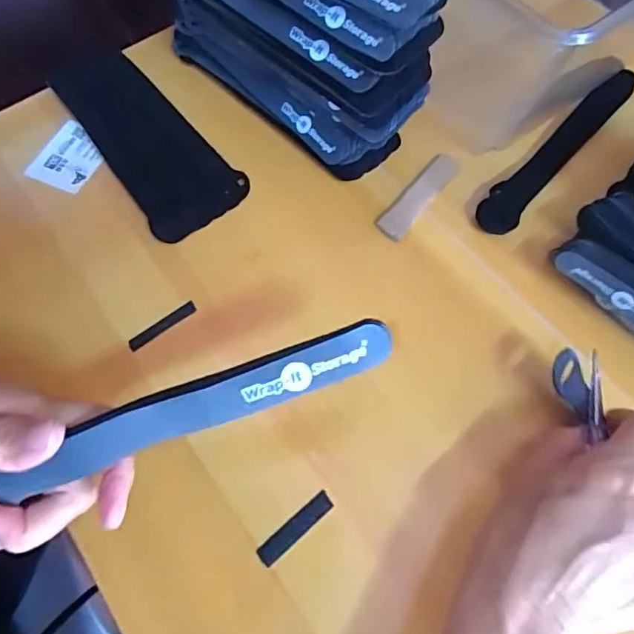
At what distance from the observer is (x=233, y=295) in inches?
14.09

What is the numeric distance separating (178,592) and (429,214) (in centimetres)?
27.8

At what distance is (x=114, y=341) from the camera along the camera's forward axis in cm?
34.5

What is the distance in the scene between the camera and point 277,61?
13.59 inches

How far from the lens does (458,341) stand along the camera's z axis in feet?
1.143

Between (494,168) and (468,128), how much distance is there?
0.139ft

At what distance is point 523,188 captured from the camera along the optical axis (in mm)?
380

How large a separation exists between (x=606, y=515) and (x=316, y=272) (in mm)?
207

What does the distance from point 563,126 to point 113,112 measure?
0.366 m

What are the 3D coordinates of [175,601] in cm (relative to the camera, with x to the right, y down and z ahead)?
(-7.4, 14.4, 30.9)

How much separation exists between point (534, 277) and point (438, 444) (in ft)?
0.440

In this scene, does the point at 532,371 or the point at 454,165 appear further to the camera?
the point at 454,165

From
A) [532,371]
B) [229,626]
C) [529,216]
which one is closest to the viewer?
[229,626]

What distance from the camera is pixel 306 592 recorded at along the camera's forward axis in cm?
30.5

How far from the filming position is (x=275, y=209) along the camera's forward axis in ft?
1.242

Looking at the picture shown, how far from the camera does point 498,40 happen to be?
43.8 centimetres

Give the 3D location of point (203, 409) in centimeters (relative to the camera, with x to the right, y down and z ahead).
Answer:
(-4.9, 3.6, 23.8)

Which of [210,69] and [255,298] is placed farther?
[210,69]

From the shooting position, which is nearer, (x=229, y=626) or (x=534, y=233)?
(x=229, y=626)

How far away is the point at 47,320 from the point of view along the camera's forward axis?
0.347 metres

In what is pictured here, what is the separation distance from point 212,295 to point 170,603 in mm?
170

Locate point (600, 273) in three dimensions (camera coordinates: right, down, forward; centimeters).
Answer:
(17.7, -3.0, 32.6)

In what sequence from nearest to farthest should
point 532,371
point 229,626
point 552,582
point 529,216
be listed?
point 552,582, point 229,626, point 532,371, point 529,216
